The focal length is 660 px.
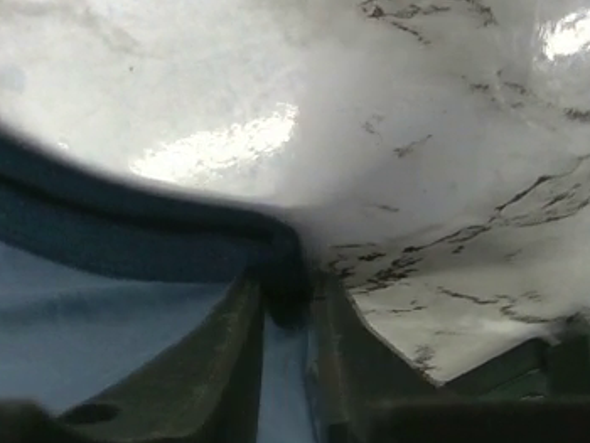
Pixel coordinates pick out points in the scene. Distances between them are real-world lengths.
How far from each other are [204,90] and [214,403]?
0.231 feet

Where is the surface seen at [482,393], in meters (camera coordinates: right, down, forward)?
(0.044, 0.040, 0.154)

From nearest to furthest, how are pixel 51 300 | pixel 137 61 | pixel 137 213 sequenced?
1. pixel 137 61
2. pixel 137 213
3. pixel 51 300

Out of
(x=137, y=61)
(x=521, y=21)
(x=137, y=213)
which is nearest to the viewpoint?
(x=521, y=21)

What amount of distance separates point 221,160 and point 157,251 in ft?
0.093

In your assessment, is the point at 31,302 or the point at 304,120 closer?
the point at 304,120

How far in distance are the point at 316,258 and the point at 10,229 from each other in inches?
2.82

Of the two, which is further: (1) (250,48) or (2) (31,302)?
(2) (31,302)

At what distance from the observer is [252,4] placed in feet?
0.384

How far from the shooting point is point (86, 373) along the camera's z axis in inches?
7.49

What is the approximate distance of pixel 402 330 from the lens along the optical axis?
15.8 cm

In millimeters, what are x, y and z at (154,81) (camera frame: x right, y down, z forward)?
(-28, -28, 131)

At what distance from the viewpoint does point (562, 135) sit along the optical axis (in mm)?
119

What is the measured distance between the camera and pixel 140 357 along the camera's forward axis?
0.183 m

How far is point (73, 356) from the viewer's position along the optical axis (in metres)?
0.187

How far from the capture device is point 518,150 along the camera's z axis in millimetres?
123

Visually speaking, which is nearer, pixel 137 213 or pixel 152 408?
pixel 152 408

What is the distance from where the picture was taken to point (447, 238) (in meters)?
0.139

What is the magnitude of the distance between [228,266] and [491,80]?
7.1cm

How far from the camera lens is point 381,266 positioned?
5.80 inches

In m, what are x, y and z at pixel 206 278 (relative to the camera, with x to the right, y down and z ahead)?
(-0.020, 0.013, 0.155)

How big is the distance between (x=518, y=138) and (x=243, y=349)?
64mm
